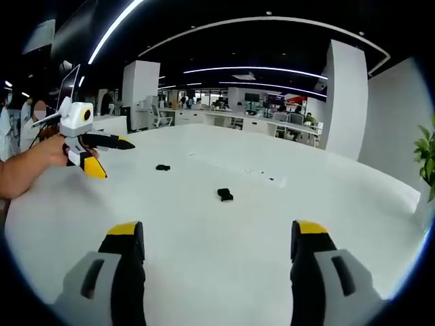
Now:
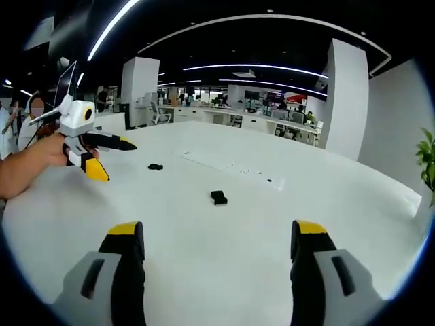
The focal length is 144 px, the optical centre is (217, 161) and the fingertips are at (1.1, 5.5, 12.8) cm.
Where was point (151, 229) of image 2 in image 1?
[153, 228]
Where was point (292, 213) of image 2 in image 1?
[293, 212]
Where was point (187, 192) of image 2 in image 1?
[195, 191]
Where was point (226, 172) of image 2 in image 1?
[231, 171]
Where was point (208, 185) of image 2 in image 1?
[214, 184]
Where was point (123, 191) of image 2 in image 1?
[124, 190]
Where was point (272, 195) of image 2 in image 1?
[274, 194]
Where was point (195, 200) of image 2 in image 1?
[199, 199]
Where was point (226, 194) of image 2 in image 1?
[232, 191]
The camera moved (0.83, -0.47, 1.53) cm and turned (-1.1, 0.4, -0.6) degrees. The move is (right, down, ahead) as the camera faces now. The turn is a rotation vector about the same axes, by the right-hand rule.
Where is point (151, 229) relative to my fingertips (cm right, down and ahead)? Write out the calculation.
In image 1: (153, 228)
Lens distortion: too large to triangulate
Depth by eye ≈ 14.8 cm
Right of the camera ≈ -7.9 cm
Down from the camera ≈ 8.2 cm
From the fingertips = (right, down, depth) - fingertips = (-7.9, 8.2, 14.8) - (1.1, 5.5, 12.8) = (-9.0, 2.7, 2.0) cm
Would the fingertips close on that exact spot? no
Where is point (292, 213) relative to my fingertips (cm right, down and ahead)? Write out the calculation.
In image 1: (293, 212)
Lens distortion: too large to triangulate
Depth by eye ≈ 19.1 cm
Right of the camera ≈ 11.7 cm
Down from the camera ≈ 8.1 cm
From the fingertips = (right, down, depth) - fingertips = (11.7, 8.1, 19.1) - (1.1, 5.5, 12.8) = (10.6, 2.6, 6.3) cm
Would the fingertips close on that exact spot? no
